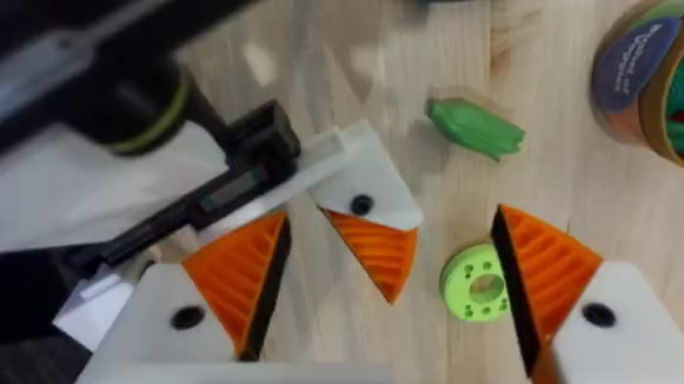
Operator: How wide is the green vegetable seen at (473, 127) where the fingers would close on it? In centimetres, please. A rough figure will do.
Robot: 4 centimetres or so.
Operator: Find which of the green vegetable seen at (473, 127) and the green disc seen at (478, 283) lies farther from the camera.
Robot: The green disc, it's more distant.
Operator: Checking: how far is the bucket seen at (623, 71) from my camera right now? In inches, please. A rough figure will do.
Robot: About 13 inches from the camera.
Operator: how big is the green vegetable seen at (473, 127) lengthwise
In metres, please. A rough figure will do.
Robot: 0.09 metres.
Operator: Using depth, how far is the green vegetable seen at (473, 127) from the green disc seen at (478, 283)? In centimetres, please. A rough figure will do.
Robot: About 18 centimetres apart.
